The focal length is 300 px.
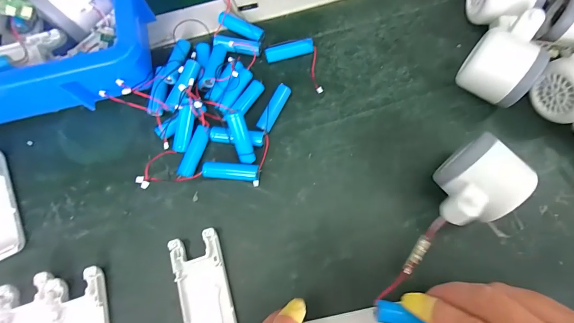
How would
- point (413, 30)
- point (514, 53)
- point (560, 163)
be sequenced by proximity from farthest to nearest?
point (413, 30) > point (560, 163) > point (514, 53)

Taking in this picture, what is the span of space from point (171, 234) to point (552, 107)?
371 millimetres

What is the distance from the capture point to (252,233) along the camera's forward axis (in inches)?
10.79

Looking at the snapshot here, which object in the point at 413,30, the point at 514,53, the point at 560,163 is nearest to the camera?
the point at 514,53

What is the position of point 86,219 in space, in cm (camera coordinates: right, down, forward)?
(-18.0, 5.1, 28.8)

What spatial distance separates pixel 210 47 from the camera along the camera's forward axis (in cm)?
31.9

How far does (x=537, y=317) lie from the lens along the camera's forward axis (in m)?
0.166

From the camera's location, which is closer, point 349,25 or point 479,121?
point 479,121

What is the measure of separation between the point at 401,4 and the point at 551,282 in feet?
1.005

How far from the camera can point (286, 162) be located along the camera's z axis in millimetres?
292

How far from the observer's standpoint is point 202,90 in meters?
0.306

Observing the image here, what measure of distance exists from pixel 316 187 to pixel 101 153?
0.690ft

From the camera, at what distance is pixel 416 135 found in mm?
288

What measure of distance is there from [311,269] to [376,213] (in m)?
0.076

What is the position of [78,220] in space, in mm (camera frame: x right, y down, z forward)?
(-187, 53, 289)

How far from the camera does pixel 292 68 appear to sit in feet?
1.045

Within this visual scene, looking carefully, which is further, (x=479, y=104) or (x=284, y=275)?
(x=479, y=104)

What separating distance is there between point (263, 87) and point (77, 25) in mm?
183

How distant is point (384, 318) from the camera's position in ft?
0.669

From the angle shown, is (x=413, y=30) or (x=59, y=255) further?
(x=413, y=30)

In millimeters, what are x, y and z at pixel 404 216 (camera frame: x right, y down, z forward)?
(107, 50, 270)

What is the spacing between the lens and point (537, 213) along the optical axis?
0.854 feet

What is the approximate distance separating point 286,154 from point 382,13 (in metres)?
0.198
